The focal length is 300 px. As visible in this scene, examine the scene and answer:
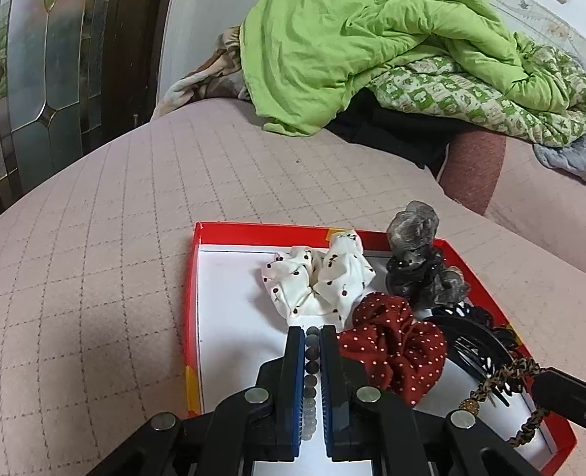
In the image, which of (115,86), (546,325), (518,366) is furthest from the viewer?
(115,86)

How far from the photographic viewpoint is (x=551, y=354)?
0.244 m

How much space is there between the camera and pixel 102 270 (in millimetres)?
209

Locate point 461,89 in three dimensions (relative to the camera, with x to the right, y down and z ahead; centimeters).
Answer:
(32.5, -30.1, 47.9)

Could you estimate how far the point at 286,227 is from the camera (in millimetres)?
259

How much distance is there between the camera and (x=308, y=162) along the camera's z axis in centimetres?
44.4

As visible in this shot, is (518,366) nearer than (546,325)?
Yes

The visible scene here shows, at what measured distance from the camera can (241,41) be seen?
0.508 m

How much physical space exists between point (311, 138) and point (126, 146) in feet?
1.007

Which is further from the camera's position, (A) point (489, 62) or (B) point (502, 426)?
(A) point (489, 62)

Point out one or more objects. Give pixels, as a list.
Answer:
- soft leopard-print band (512, 371)

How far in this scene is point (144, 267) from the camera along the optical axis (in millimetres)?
223

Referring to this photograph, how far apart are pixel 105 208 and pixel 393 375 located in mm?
299

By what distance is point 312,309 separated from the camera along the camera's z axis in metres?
0.188

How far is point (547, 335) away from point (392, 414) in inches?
14.50

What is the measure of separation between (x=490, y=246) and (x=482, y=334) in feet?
0.923

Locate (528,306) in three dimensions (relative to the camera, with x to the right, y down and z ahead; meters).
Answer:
(0.315, 0.087, 0.309)

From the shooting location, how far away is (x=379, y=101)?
535 millimetres
